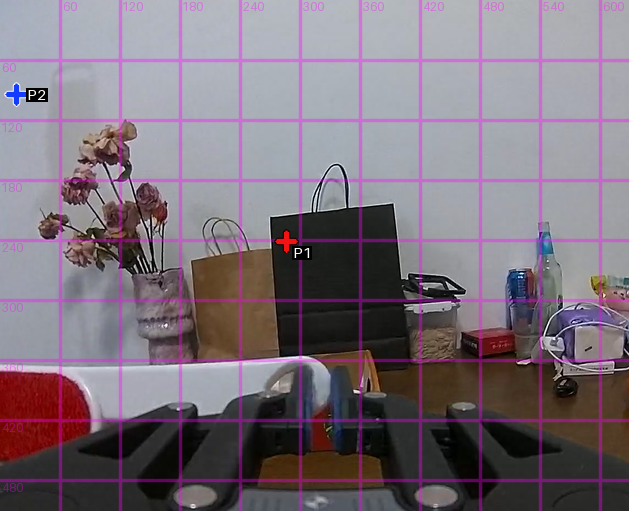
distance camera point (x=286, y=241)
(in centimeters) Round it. 82 cm.
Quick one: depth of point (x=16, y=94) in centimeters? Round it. 105 cm.
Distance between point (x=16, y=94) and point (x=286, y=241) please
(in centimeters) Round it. 113 cm.
